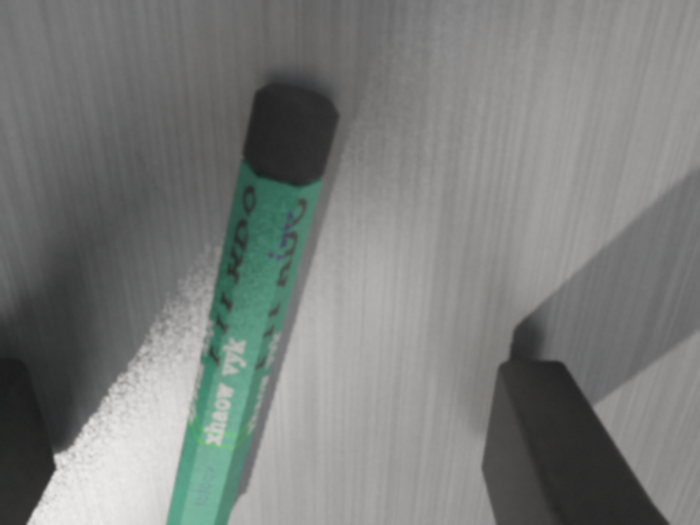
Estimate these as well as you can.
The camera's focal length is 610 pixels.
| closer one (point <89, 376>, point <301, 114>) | Point <301, 114>. |
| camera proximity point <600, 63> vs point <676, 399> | Point <600, 63>. |
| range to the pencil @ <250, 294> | 7 centimetres. |
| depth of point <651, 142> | 7 centimetres. |
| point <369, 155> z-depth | 7 centimetres. |
